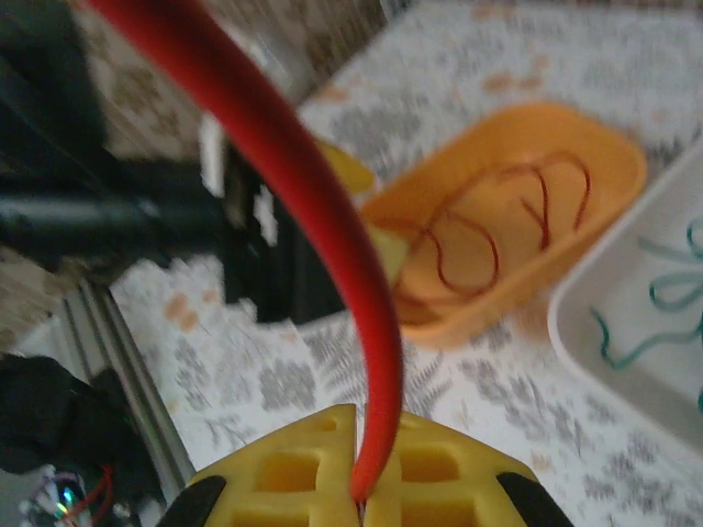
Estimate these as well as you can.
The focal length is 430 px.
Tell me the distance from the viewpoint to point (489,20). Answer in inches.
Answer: 24.1
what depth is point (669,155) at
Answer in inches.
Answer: 15.1
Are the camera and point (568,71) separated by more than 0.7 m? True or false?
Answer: False.
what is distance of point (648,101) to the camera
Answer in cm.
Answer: 42.3
